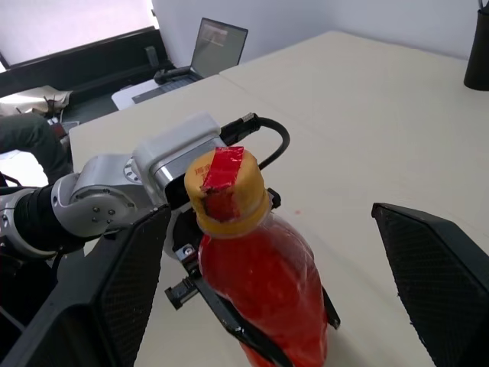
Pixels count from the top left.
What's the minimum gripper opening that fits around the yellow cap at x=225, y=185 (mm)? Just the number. 26
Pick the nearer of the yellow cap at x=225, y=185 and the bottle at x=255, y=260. yellow cap
